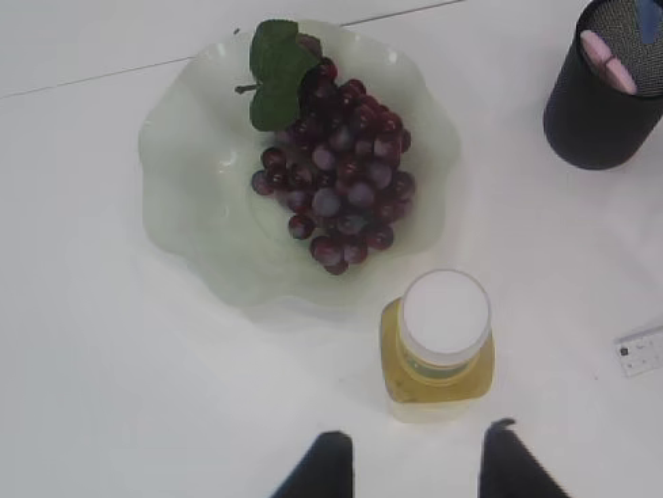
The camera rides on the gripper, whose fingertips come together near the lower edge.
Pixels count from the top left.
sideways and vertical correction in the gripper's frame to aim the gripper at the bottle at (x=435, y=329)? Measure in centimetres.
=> Right 1 centimetre and down 4 centimetres
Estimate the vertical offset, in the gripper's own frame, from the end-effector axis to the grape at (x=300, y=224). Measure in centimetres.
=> Down 4 centimetres
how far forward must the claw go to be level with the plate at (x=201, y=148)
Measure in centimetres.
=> ~40 centimetres
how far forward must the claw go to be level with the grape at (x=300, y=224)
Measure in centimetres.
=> ~36 centimetres
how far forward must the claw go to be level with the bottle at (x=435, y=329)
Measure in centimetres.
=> ~15 centimetres
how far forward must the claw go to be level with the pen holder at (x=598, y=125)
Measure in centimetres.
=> ~37 centimetres
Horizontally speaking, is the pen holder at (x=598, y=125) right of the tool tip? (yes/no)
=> Yes
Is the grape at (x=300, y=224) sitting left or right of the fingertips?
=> Left
